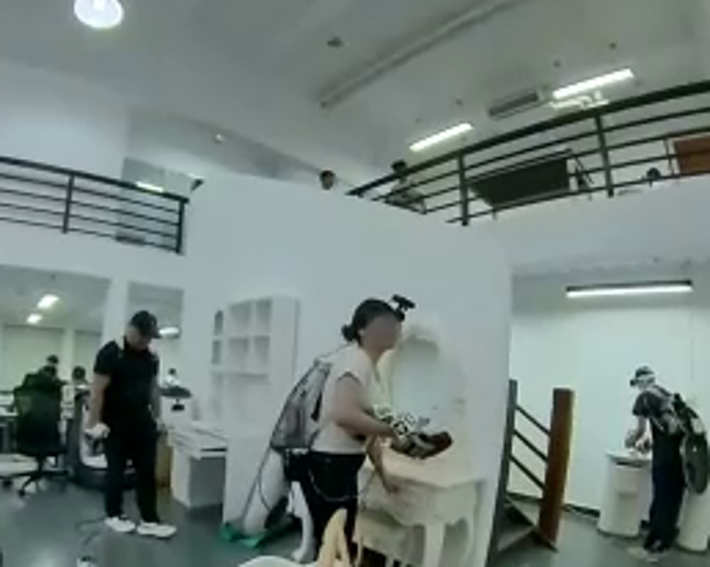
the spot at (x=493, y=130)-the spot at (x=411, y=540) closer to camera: spot at (x=411, y=540)
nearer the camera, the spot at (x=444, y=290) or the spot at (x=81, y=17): spot at (x=444, y=290)
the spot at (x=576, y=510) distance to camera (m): 3.99
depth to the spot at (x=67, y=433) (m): 3.30
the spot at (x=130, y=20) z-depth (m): 4.52
